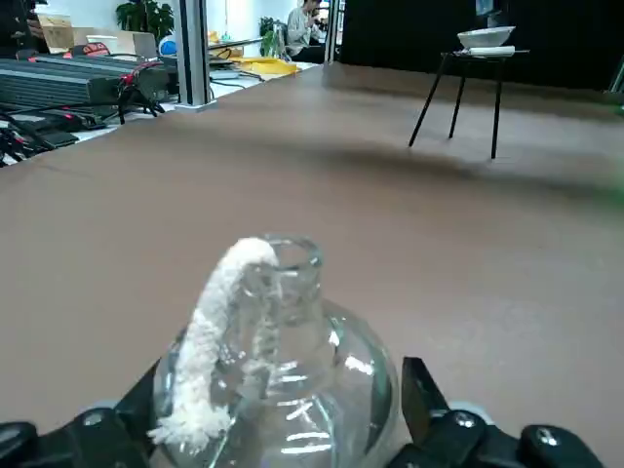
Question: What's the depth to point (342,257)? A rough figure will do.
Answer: It's 27 centimeters away.

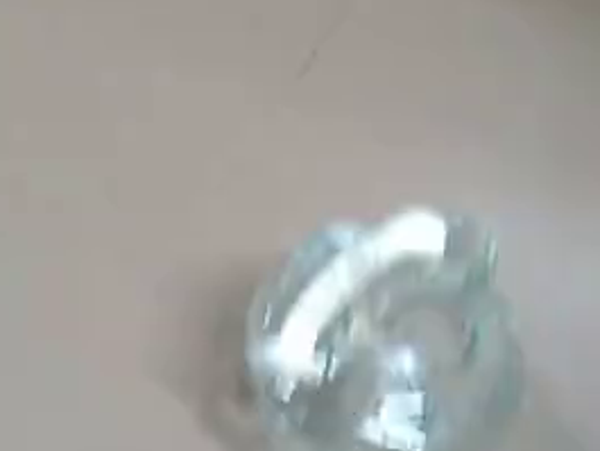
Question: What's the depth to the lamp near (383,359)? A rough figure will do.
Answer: It's 25 centimeters away.

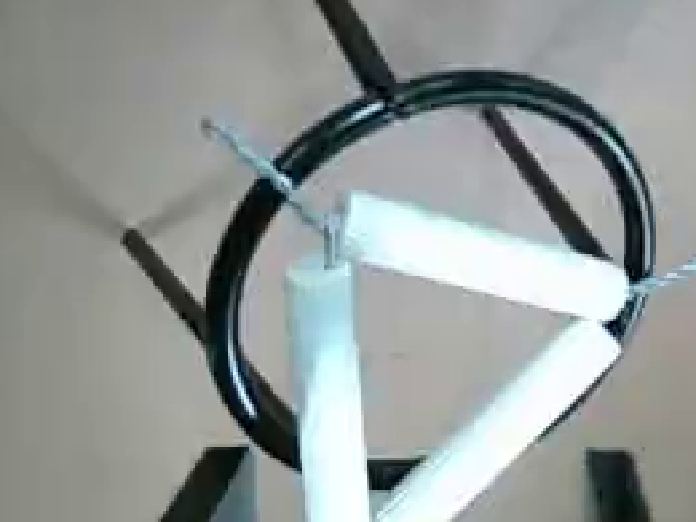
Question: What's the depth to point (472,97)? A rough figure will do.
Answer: It's 16 centimeters away.

